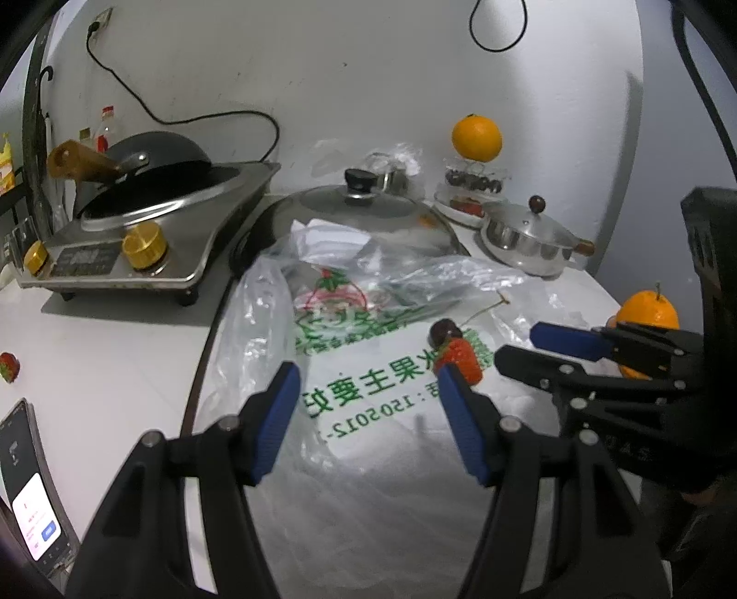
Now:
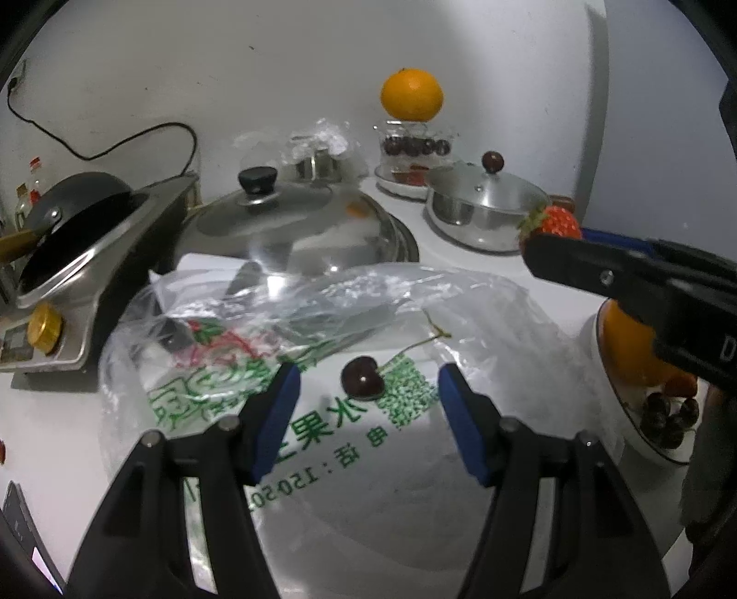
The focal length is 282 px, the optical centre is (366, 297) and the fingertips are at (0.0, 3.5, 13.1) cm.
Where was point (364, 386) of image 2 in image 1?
[451, 339]
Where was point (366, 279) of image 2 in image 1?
[461, 263]
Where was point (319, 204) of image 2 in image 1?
[404, 211]
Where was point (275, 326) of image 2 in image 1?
[387, 287]
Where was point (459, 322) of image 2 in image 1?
[517, 305]
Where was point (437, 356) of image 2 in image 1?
[497, 331]
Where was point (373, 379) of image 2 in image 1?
[457, 335]
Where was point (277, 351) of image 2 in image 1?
[384, 307]
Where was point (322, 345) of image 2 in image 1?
[418, 309]
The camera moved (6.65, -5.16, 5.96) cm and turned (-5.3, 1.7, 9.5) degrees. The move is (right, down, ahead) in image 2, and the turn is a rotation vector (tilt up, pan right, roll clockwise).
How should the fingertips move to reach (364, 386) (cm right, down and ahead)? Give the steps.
Match in image 1: (451, 339)
Lens distortion: small
Corrected for the turn = (451, 339) rotated by (5.3, -1.7, -9.5) degrees = (445, 299)
Shift in y = 299 − 386 = -87 px
Pixels from centre = 299 − 297 = 2 px
Depth = (focal length × move down − pixels from centre × move ahead) ÷ shift = (282 × (-5.16) − 2 × 5.96) ÷ (-87) = (-1455.12 − 11.92) ÷ (-87) = -1467.04 ÷ (-87) = 16.9 cm
Right of the camera ≈ -0.2 cm
Down from the camera ≈ 5.5 cm
From the fingertips = (right, down, depth) − fingertips = (-0.2, 5.5, 16.9) − (0.0, 3.5, 13.1) = (-0.2, 2.0, 3.8) cm
Is that point where the fingertips would close? no
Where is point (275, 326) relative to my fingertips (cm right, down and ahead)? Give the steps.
Match in image 1: (387, 287)
Lens distortion: small
Corrected for the turn = (387, 287) rotated by (5.3, -1.7, -9.5) degrees = (375, 258)
Shift in x = 375 − 275 = 100 px
Pixels from centre = 375 − 366 = 9 px
Depth = (focal length × move right − pixels from centre × move ahead) ÷ shift = (282 × 6.65 − 9 × 5.96) ÷ 100 = (1875.3 − 53.64) ÷ 100 = 1821.66 ÷ 100 = 18.2 cm
Right of the camera ≈ -6.1 cm
Down from the camera ≈ 1.9 cm
From the fingertips = (right, down, depth) − fingertips = (-6.1, 1.9, 18.2) − (0.0, 3.5, 13.1) = (-6.1, -1.6, 5.1) cm
Is that point where the fingertips would close? no
